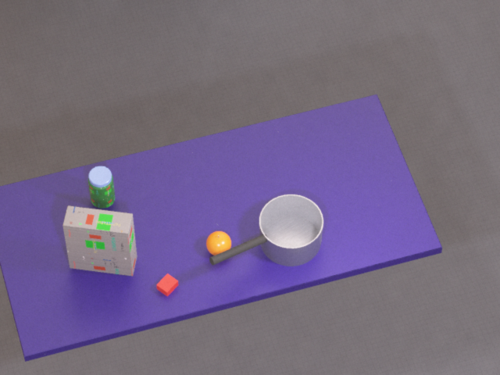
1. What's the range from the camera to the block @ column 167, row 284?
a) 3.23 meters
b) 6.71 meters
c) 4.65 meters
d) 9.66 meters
c)
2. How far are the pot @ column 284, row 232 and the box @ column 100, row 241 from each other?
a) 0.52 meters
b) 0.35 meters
a)
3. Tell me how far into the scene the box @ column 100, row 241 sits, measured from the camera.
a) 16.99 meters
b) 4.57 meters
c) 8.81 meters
b)
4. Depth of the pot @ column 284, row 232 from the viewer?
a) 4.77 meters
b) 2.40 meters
a)
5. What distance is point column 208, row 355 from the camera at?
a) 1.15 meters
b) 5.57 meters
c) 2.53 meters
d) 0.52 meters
b)
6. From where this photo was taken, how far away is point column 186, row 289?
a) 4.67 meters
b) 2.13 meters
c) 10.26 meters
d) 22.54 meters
a)
